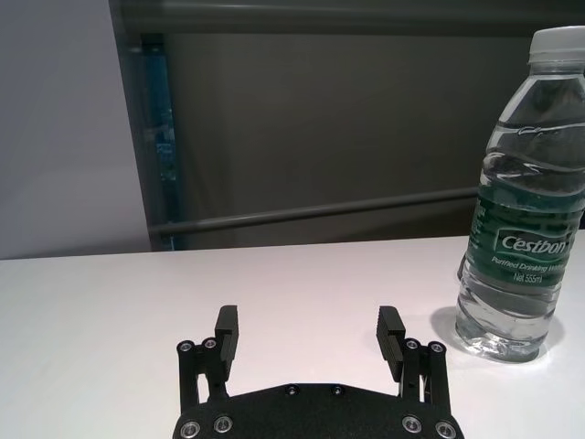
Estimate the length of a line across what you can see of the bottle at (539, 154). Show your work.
Actual span: about 22.7 cm
Opposite edges: (493, 358), (569, 28)
Span in pixels = sqrt((569 - 493)^2 + (358 - 28)^2) = 339 px
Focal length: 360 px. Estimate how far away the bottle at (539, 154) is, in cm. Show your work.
Distance = focal length * actual span / span in pixels = 360 * 22.7 / 339 = 24.1 cm
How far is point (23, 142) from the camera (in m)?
0.404
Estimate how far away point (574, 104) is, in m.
0.216
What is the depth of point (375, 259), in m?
0.432
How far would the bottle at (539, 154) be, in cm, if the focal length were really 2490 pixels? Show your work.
Distance = focal length * actual span / span in pixels = 2490 * 22.7 / 339 = 166.7 cm
